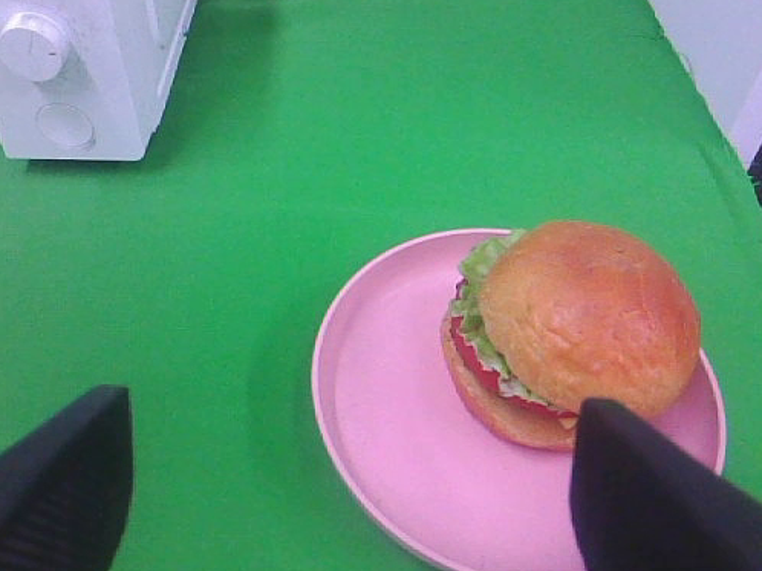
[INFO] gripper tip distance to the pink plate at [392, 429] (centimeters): 27.2
